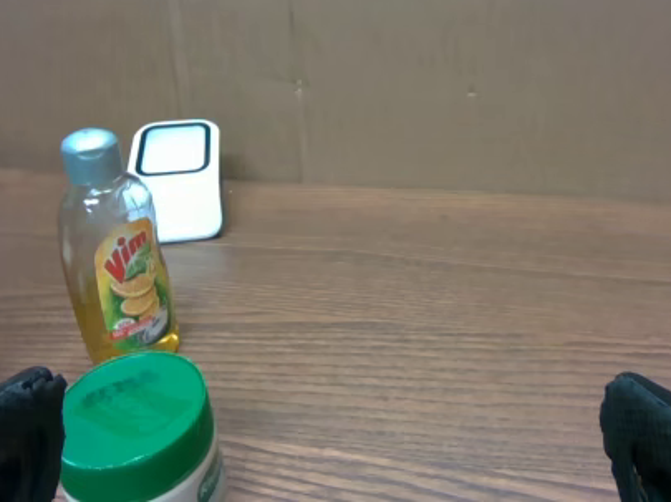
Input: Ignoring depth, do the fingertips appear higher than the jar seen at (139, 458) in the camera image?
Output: yes
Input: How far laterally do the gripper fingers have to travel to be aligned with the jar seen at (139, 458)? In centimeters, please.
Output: 8.1 left
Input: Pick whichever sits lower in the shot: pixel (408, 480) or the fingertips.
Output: pixel (408, 480)
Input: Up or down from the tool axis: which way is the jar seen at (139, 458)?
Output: down
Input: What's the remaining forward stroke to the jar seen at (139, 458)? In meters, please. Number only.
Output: 0.075
